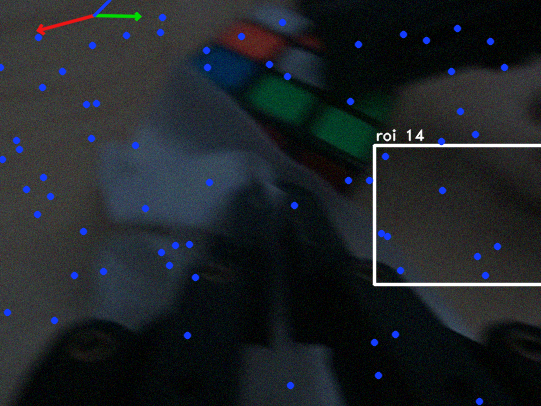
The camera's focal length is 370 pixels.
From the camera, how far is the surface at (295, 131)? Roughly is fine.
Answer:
10 centimetres.
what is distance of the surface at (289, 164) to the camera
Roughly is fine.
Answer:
9 centimetres.
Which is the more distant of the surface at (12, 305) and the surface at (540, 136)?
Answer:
The surface at (540, 136).
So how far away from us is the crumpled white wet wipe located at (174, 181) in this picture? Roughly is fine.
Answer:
9 centimetres.
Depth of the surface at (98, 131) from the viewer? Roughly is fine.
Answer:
15 centimetres.
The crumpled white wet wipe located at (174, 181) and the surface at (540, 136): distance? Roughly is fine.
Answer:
24 centimetres.
